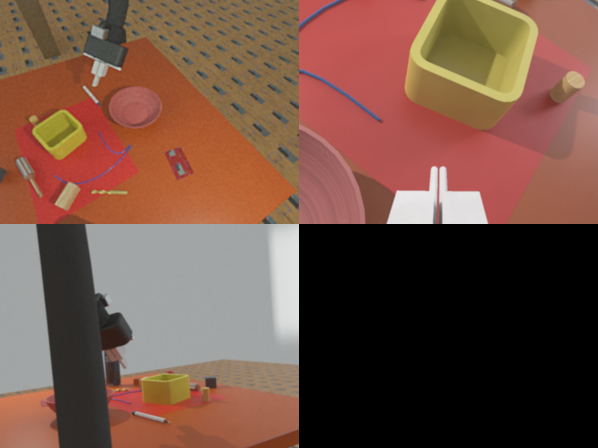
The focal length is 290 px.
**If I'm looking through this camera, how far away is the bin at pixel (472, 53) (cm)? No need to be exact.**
33

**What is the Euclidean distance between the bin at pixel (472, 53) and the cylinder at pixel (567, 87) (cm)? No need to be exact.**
11

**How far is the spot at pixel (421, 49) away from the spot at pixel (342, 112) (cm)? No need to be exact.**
9

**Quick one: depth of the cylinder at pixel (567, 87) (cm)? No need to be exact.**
30

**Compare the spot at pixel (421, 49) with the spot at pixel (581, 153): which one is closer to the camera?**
spot at pixel (421, 49)

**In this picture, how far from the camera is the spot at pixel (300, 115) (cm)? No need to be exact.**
26

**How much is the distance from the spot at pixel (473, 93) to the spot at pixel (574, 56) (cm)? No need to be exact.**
19

